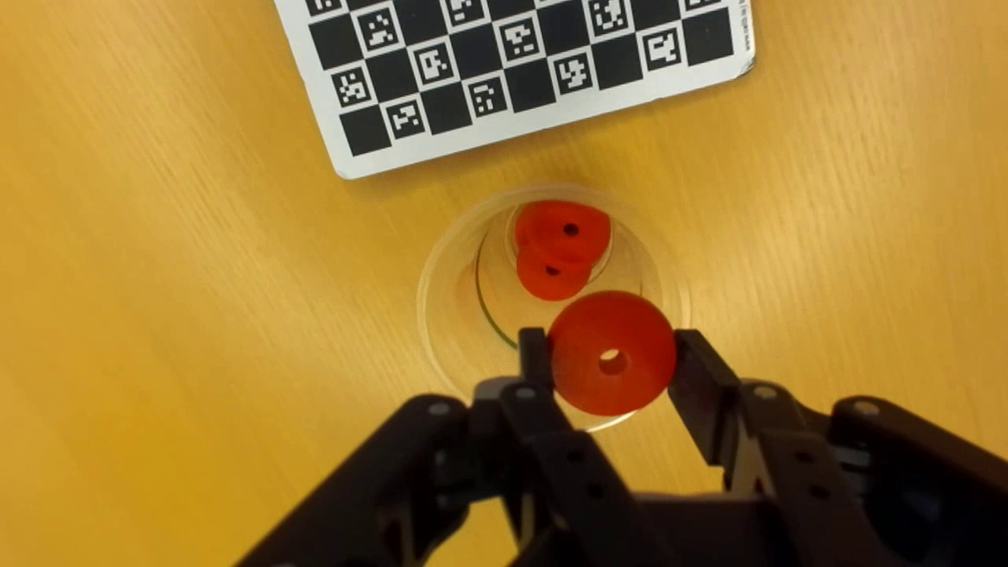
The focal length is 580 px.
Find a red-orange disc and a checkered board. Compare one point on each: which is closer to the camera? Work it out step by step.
Red-orange disc: at (610, 331), depth ≈ 15.7 cm
Checkered board: at (439, 77), depth ≈ 26.4 cm
Comparison: 15.7 < 26.4
Answer: red-orange disc
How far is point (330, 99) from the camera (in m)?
0.270
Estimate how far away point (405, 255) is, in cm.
31.4
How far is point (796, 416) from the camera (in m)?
0.118
